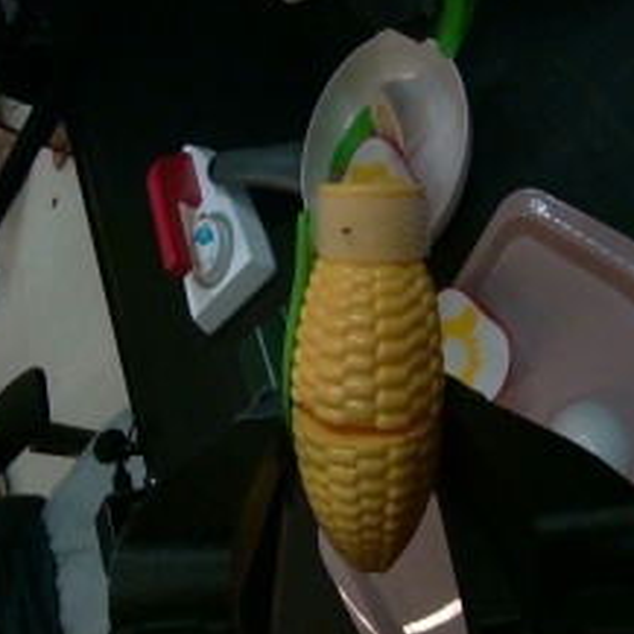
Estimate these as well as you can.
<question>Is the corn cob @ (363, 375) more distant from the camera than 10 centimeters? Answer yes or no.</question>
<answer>no</answer>
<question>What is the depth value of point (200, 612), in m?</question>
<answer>0.06 meters from the camera.</answer>
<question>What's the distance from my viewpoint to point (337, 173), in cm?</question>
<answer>Point (337, 173) sits about 34 centimeters away.</answer>
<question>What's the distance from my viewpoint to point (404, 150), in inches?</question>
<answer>It's 13 inches away.</answer>
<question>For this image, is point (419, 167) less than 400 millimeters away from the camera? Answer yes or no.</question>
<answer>yes</answer>
